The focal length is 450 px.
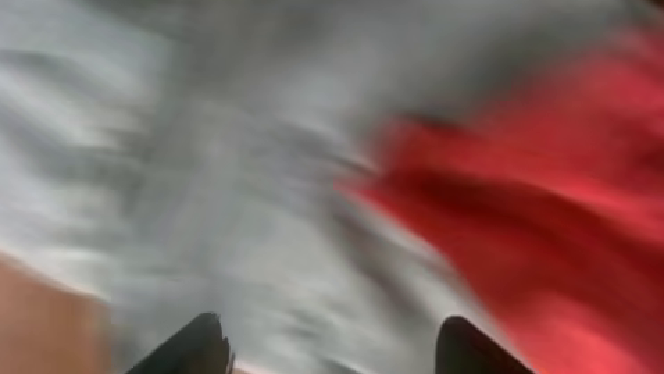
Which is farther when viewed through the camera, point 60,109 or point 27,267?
point 27,267

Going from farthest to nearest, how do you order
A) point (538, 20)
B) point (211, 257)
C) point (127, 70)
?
point (211, 257) → point (127, 70) → point (538, 20)

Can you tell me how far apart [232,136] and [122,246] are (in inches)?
2.49

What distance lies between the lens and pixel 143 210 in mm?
164

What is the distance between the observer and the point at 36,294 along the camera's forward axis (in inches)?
7.27

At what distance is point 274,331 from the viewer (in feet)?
0.577

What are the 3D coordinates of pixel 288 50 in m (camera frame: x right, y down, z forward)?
(-0.013, -0.042, 0.138)

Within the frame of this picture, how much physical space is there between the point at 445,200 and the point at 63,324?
16.4 cm

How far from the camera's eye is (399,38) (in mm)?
133

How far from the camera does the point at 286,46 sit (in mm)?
138

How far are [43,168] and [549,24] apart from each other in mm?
174

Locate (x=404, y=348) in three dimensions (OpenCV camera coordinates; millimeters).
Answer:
(27, 60, 171)

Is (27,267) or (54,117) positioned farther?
(27,267)

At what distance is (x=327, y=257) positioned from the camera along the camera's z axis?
0.160 m

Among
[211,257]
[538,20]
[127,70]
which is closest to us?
[538,20]

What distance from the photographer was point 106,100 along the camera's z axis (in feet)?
0.495

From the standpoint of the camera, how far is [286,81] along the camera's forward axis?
0.142 metres

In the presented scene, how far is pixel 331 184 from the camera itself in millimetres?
149

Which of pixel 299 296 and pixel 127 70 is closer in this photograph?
pixel 127 70

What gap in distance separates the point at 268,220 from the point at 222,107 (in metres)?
0.042

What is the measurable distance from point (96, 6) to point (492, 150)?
5.15 inches

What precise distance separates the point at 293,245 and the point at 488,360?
97 mm

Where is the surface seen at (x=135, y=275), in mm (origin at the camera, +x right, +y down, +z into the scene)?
(-76, 34, 174)
